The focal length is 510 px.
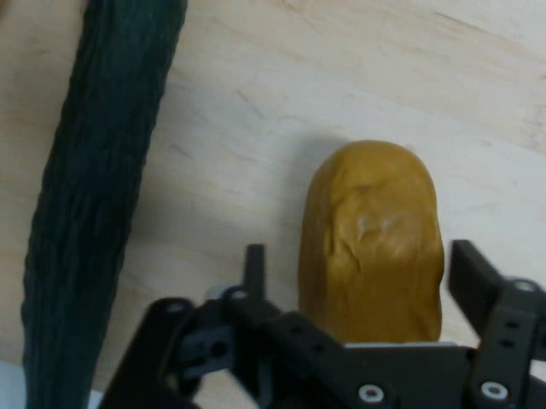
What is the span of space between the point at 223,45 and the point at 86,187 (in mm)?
82

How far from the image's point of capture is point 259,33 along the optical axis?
8.60 inches

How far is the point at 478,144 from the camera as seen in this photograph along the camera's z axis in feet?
0.74

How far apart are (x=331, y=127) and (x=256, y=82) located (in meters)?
0.04

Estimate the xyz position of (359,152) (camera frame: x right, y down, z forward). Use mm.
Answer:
(30, -18, 180)

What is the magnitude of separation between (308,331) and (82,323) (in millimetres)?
111

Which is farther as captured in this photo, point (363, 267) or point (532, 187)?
point (532, 187)

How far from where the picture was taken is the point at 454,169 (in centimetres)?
22.4

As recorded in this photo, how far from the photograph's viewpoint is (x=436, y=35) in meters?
0.22

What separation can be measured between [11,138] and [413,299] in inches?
6.64

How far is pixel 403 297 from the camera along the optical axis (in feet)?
0.55

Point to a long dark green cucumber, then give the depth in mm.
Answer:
[90, 205], 189 mm

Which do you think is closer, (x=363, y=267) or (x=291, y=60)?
(x=363, y=267)

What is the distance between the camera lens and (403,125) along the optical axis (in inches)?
8.75

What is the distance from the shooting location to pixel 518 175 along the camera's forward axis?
22.6 cm

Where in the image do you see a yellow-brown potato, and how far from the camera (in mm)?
(373,241), 168 mm

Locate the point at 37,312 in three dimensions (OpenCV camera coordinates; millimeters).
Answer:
(-86, 40, 191)

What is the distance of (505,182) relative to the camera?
22.5cm
